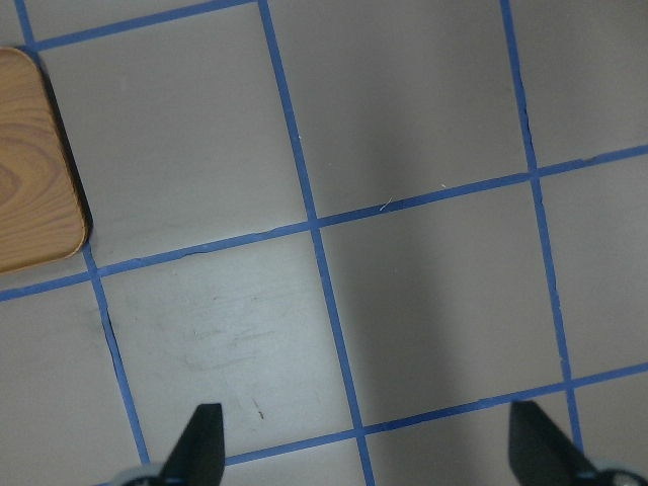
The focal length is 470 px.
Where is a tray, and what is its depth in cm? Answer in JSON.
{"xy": [34, 171], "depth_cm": 48.4}
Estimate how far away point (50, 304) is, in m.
0.50
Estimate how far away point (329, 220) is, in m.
0.50
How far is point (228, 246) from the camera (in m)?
0.50
